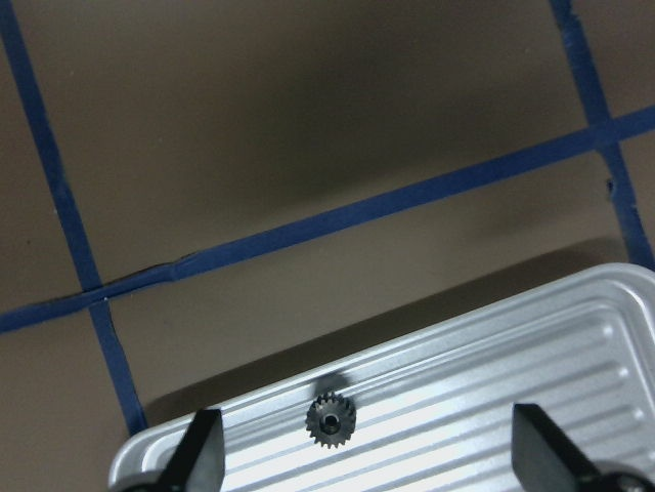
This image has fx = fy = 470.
Tell me how to nudge the arm so it's aiming right at the ribbed metal tray @ (573, 308). Give it in millimeters.
right by 91, up by 29

What's the approach distance from the fingertips to the ribbed metal tray @ (573, 308)? Give it in millimeters.
43

